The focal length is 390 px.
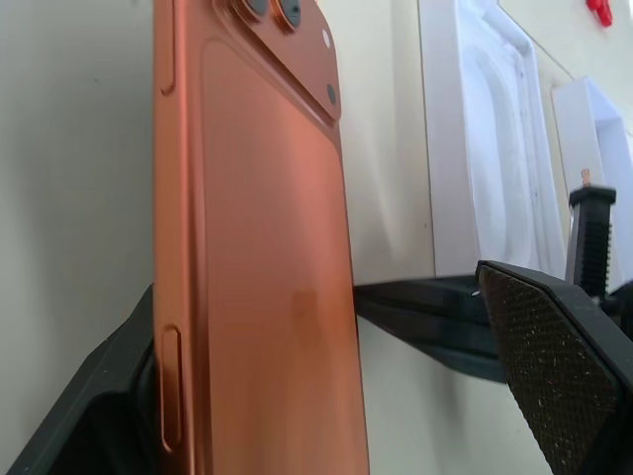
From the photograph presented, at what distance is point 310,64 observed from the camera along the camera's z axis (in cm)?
12.2

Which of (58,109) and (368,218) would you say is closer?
(58,109)

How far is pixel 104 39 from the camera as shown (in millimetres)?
103

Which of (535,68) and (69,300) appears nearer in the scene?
(69,300)

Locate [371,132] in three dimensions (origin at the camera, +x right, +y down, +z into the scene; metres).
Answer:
(0.024, -0.047, 0.171)

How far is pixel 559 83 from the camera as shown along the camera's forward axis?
1.137 feet

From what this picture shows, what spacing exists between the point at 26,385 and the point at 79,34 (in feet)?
0.280

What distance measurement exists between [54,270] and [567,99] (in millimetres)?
387

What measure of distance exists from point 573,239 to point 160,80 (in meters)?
0.159

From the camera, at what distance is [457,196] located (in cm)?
18.2

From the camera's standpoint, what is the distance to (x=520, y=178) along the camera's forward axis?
0.820ft

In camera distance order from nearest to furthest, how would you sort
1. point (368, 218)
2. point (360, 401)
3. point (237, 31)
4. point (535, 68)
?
point (237, 31)
point (360, 401)
point (368, 218)
point (535, 68)

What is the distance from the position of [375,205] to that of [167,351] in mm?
118

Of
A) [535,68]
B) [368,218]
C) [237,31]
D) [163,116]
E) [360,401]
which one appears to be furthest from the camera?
[535,68]

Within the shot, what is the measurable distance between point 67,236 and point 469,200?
15.6 cm

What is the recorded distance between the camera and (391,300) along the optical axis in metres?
0.131

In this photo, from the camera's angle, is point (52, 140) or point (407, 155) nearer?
point (52, 140)

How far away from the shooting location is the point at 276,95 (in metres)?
0.100

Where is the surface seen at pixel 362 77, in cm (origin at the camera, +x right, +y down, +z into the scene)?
(2.1, -7.2, 17.4)

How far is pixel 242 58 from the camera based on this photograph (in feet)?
0.278

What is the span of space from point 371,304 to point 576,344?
0.076m

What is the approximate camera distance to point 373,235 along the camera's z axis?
0.158m

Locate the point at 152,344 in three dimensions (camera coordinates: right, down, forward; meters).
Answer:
(-0.028, 0.018, 0.066)
